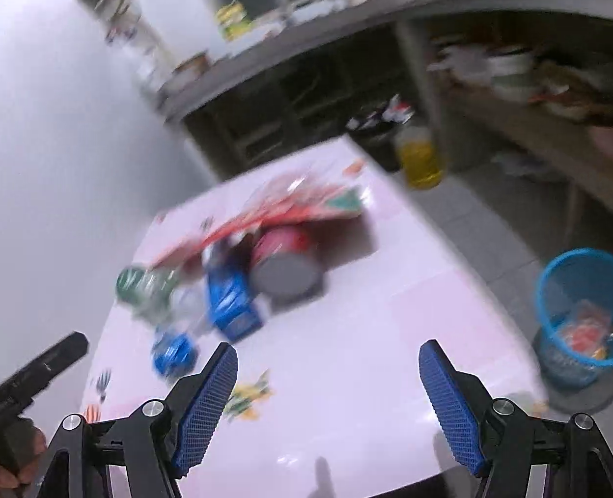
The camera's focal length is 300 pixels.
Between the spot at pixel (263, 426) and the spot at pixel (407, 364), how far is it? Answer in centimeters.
12.4 cm
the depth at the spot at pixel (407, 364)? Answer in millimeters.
198 mm
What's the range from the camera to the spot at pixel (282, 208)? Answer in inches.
12.2 in
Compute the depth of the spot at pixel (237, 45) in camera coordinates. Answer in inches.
53.9 in
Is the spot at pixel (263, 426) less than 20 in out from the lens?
yep
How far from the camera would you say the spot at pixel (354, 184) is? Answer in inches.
16.3 in
